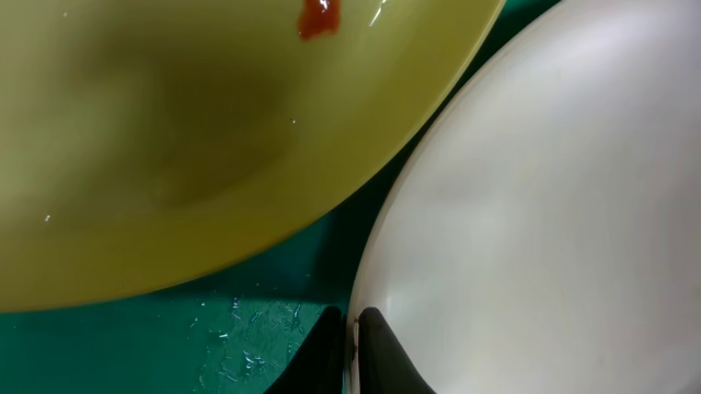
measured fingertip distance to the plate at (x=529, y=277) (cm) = 6.5
